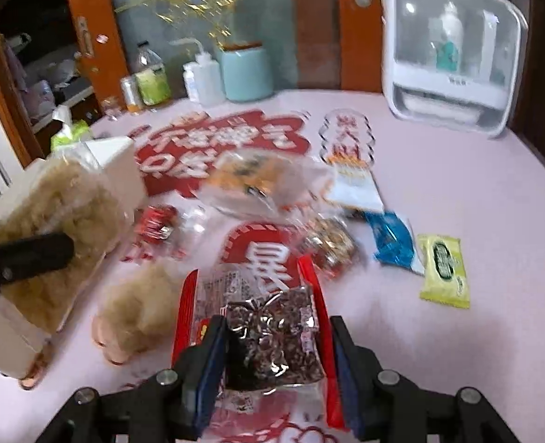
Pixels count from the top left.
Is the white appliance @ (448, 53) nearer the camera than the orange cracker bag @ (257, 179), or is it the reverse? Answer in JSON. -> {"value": "orange cracker bag"}
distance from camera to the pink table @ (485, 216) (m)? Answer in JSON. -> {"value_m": 0.25}
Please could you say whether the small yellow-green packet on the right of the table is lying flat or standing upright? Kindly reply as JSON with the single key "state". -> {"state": "lying flat"}
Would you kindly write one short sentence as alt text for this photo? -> A black gripper holds a red-edged packet above a pale table scattered with small wrapped snacks.
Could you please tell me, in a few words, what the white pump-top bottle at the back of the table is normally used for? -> Dispensing liquid, such as soap
